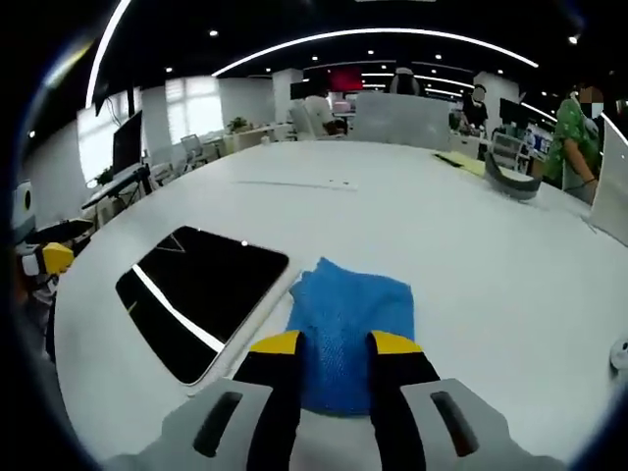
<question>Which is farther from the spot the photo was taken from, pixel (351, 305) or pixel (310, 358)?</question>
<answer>pixel (351, 305)</answer>
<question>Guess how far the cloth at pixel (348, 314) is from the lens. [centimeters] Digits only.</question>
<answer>11.5</answer>
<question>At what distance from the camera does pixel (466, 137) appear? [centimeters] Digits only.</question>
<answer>186.0</answer>
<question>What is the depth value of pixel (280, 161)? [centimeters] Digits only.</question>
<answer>59.3</answer>
